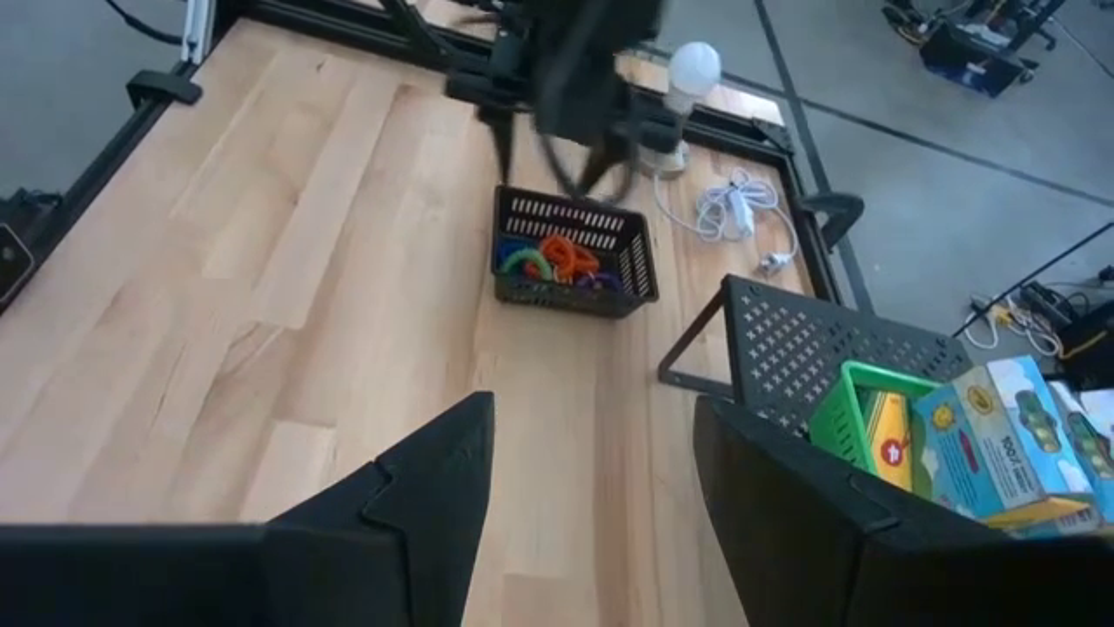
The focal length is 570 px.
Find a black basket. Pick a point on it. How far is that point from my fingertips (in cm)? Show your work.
Where the fingertips would meet: at (608, 413), depth ≈ 10.9 cm
Black basket: at (535, 215), depth ≈ 56.6 cm
Forward = object depth - fingertip depth = 56.6 - 10.9 = 45.7 cm
Right of the fingertips ≈ -2.9 cm
Down from the fingertips ≈ -12.1 cm
Distance = √(forward² + right² + down²) = √(45.7² + (-2.9)² + (-12.1)²) = 47.4 cm
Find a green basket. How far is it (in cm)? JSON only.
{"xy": [838, 429], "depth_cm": 32.7}
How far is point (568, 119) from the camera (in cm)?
36.9
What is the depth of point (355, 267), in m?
0.505
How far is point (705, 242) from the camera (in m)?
0.657
